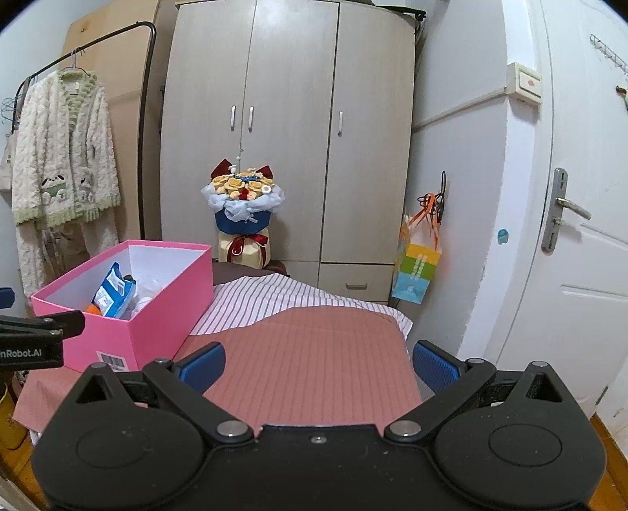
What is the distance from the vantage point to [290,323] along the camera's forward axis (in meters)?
0.514

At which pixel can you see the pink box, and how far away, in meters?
[157, 315], 0.332 meters

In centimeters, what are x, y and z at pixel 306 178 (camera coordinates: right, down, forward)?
(-4.7, -40.6, 114.4)

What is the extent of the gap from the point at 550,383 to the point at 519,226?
691 mm

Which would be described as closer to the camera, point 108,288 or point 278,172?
point 108,288

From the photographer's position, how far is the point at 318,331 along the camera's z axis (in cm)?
50.3

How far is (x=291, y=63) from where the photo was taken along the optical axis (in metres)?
0.948

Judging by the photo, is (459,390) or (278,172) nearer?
(459,390)

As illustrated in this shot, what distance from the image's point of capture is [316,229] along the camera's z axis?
123.3 cm

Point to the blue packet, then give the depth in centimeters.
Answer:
[114, 291], 37.0 centimeters

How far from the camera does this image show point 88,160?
2.972ft

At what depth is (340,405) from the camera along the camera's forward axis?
13.54 inches

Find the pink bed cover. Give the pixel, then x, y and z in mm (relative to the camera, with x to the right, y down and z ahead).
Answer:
(314, 354), at (-5, 117, 439)

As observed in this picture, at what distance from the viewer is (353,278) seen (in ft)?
4.402

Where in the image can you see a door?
(569, 236)

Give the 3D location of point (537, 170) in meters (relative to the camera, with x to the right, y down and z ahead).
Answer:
(0.540, -0.263, 0.532)

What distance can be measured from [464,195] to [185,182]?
41.11 inches

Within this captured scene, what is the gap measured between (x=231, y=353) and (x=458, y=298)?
0.626 metres

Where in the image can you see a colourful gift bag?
(416, 271)

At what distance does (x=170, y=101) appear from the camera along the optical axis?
0.943m

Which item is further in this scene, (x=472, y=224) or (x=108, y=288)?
(x=472, y=224)

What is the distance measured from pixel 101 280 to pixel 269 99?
0.935 m
